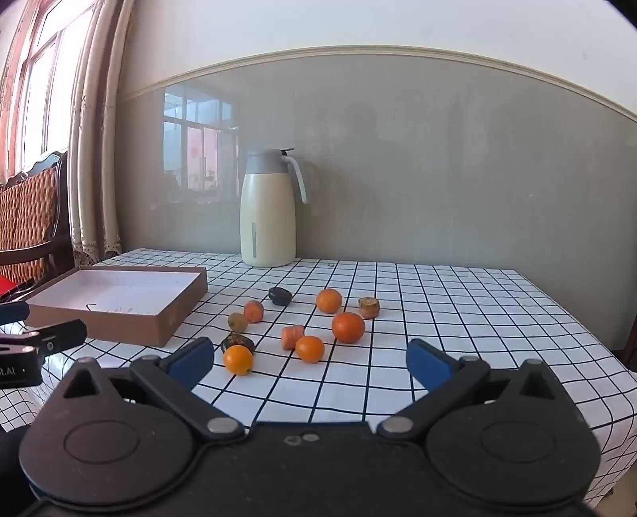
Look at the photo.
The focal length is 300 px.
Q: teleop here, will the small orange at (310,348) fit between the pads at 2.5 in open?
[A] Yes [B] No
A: A
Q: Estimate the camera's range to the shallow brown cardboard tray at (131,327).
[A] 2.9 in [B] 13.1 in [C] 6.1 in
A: B
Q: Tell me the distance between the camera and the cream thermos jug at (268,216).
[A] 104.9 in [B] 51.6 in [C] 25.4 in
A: C
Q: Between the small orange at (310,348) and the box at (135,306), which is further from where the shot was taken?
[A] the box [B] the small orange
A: A
